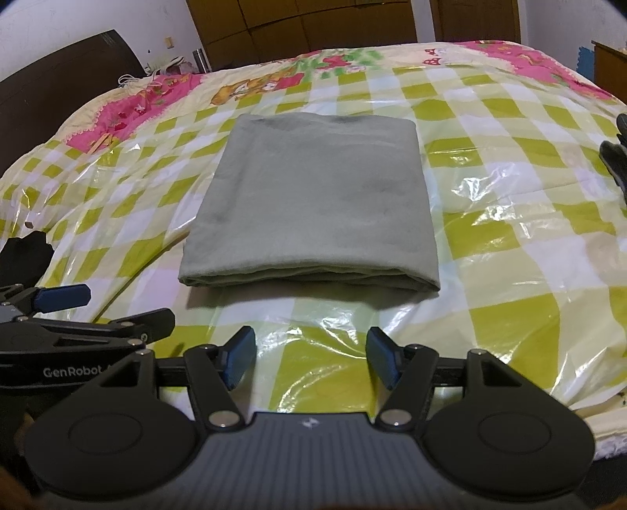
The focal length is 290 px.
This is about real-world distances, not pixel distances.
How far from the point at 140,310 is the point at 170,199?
16.1 centimetres

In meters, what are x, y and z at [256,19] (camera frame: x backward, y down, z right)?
(-1.631, -1.857, -0.406)

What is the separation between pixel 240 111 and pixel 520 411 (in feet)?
2.029

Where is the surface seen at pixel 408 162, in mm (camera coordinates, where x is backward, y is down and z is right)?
(-239, -89, 88)

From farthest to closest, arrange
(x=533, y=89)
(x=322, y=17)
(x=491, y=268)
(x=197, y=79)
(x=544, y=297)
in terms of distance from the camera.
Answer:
(x=322, y=17)
(x=197, y=79)
(x=533, y=89)
(x=491, y=268)
(x=544, y=297)

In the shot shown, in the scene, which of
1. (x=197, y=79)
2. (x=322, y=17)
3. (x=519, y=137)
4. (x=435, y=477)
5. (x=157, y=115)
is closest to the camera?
(x=435, y=477)

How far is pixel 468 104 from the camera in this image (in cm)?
32.6

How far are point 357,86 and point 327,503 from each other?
0.568 metres

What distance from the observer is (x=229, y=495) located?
3.5 centimetres

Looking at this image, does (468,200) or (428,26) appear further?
(428,26)

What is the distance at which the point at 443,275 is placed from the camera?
0.596ft

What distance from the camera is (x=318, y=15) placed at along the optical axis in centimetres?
157.1

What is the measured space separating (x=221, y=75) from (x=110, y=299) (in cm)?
116.6

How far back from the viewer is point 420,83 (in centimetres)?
41.5

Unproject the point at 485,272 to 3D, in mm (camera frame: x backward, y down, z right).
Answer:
(-171, 6, 117)

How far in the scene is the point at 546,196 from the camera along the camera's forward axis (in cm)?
20.1

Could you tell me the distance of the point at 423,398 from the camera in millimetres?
63

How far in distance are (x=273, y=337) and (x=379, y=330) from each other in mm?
76

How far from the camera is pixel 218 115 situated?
543 millimetres

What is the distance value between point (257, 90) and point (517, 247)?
0.697 metres

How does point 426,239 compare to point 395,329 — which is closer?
point 395,329

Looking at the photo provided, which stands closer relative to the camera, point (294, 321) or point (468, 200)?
point (294, 321)

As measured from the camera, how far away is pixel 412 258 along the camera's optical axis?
0.175 m
